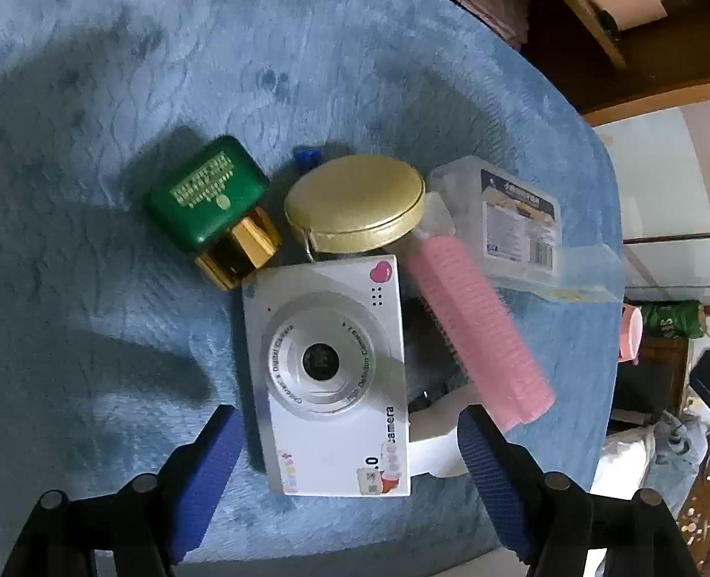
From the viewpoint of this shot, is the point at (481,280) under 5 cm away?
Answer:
Nope
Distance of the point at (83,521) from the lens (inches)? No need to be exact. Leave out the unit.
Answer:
2
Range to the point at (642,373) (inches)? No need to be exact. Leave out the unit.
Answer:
63
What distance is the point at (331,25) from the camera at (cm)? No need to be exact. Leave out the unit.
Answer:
15
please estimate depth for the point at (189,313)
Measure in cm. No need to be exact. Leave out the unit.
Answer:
12
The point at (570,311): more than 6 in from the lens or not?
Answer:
Yep
